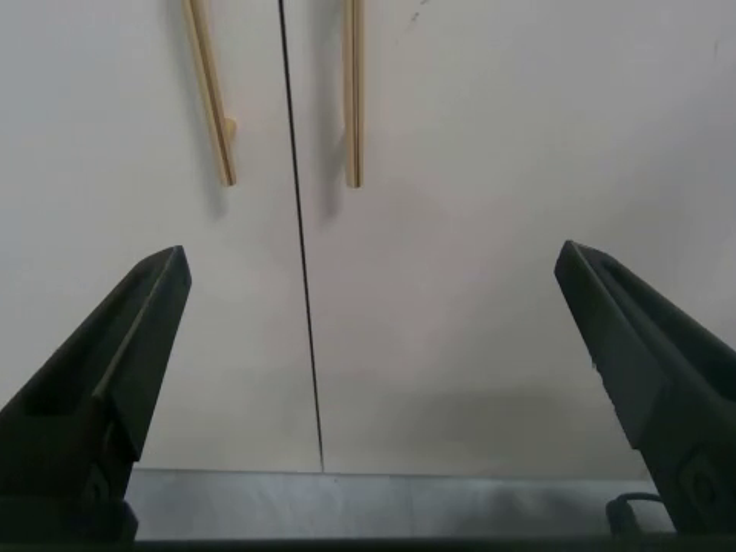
What's the camera's distance to pixel column 637, row 94? Answer in a sentence.
=> The distance from the camera to pixel column 637, row 94 is 299 millimetres.
What's the camera's distance to pixel column 284, row 266? Answer in a sentence.
=> The distance from the camera to pixel column 284, row 266 is 383 millimetres.
What's the camera's distance to the cabinet doors located at column 465, row 230? Answer in a sentence.
=> The distance from the camera to the cabinet doors located at column 465, row 230 is 367 millimetres.
What's the camera's distance to pixel column 503, row 26? Answer in a sentence.
=> The distance from the camera to pixel column 503, row 26 is 268 millimetres.
What's the camera's distance to pixel column 408, row 528? Answer in a sentence.
=> The distance from the camera to pixel column 408, row 528 is 715 millimetres.
What's the camera's distance to pixel column 664, row 22? Answer in a sentence.
=> The distance from the camera to pixel column 664, row 22 is 271 millimetres.
Please report the distance between the lens and pixel column 517, row 221. Answer in a sentence.
=> The range from the camera to pixel column 517, row 221 is 363 millimetres.
I want to know how far pixel column 243, row 204 is from the camera. Answer in a sentence.
=> Pixel column 243, row 204 is at a depth of 341 millimetres.
